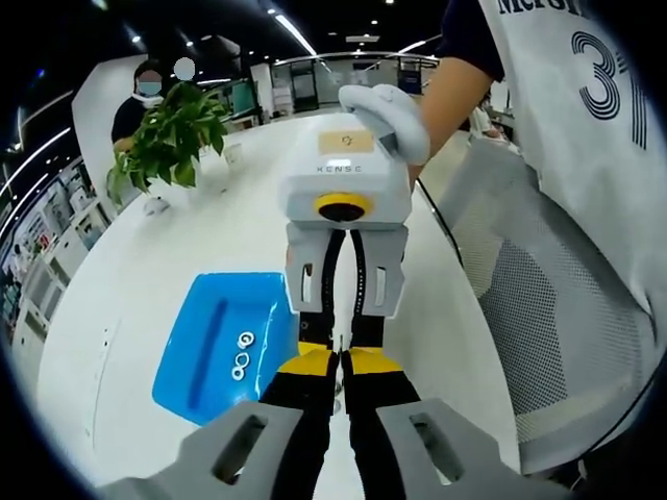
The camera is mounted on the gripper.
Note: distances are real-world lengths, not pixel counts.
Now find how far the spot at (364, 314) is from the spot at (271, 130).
52.3 in

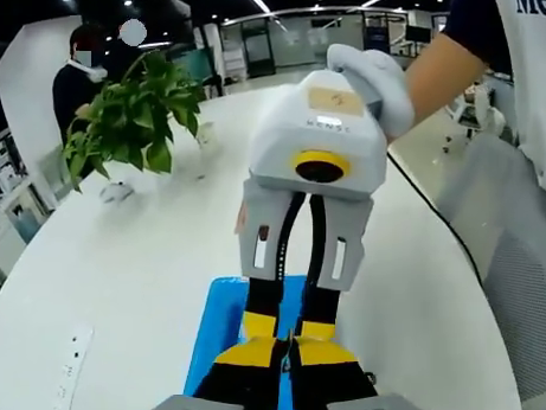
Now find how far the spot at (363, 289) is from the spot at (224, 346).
7.2 in

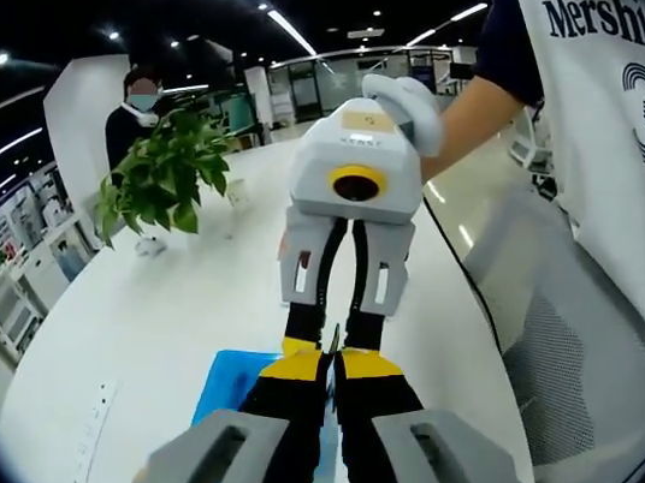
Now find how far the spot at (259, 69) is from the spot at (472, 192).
233.9 in

